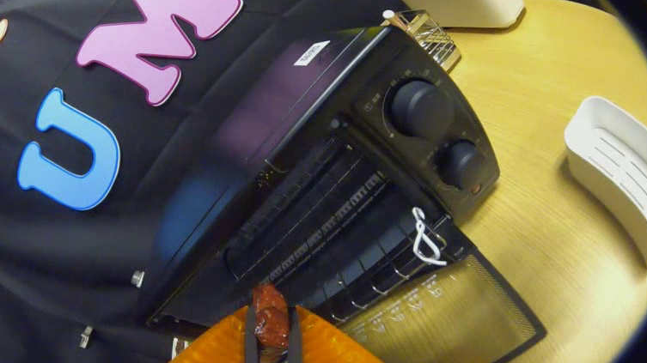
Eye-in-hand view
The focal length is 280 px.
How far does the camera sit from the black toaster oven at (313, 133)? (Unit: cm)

Roughly 14.3 cm.

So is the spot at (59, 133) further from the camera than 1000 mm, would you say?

No.

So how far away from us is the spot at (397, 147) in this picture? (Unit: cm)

Roughly 16.3 cm.

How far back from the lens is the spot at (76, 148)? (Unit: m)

Roughly 0.510 m.

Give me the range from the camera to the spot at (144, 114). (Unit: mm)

Roughly 558 mm.

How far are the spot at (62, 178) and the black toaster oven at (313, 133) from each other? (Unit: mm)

Roughly 777 mm.

